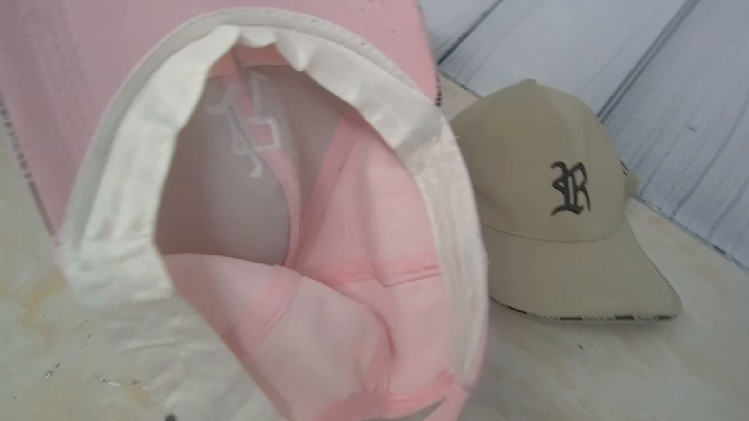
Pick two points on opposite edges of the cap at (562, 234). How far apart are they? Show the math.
Actual size ≈ 18.8 cm
Edge pixels: (510, 86), (592, 319)
Size in the image = √((592 − 510)² + (319 − 86)²) = 247 px
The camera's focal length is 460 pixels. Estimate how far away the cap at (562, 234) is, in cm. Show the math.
Distance from the camera = focal length × actual size / size in the image = 460 × 18.8 / 247 = 35.0 cm
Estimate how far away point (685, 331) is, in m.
0.343
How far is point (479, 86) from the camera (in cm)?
59.1
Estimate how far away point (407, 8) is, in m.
0.226
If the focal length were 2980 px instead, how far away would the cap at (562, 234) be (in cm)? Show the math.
Distance from the camera = focal length × actual size / size in the image = 2980 × 18.8 / 247 = 226.8 cm
